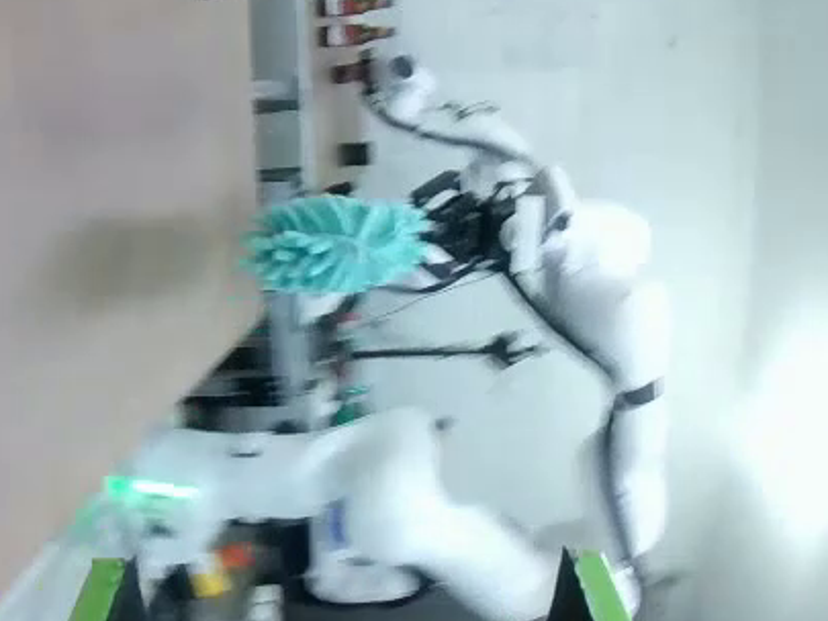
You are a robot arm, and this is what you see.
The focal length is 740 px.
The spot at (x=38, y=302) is 0 in above the table.
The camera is 11 in above the table.
